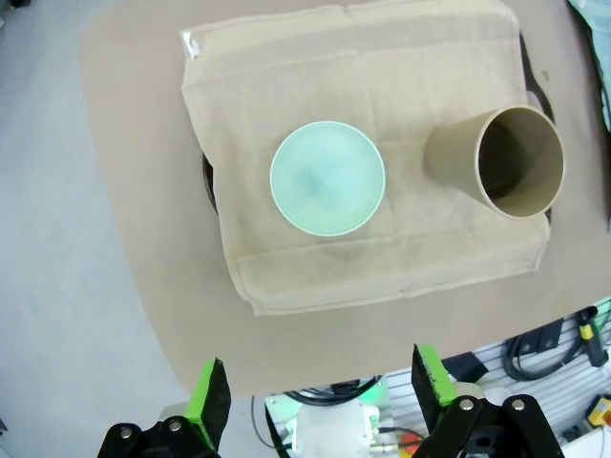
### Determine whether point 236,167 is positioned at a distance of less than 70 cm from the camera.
yes

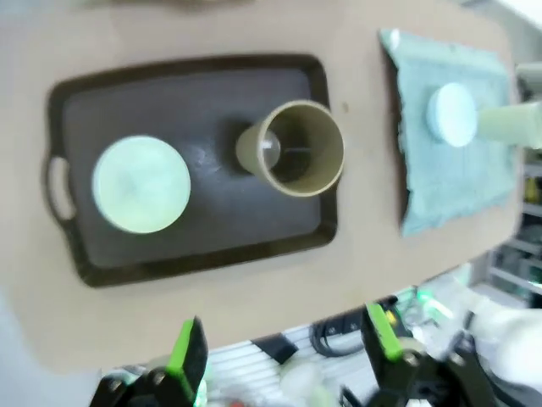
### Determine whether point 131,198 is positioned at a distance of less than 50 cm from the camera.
yes

